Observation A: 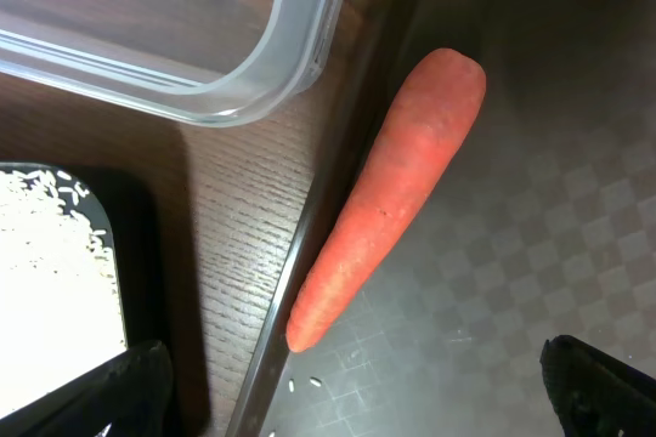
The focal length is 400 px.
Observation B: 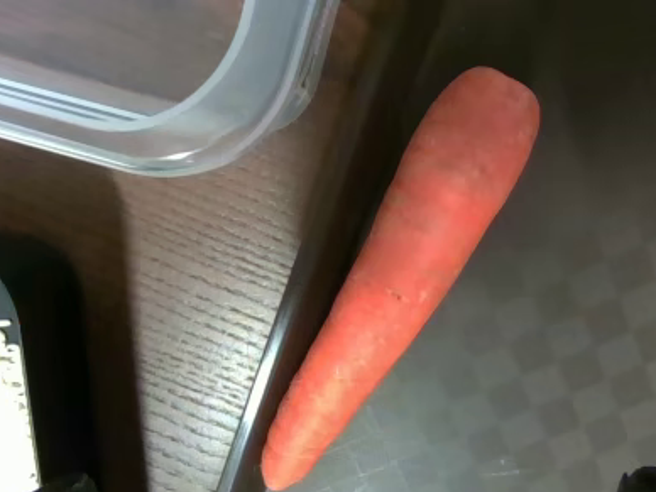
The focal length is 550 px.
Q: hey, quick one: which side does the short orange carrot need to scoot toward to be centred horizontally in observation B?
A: left
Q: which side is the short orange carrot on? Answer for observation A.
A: right
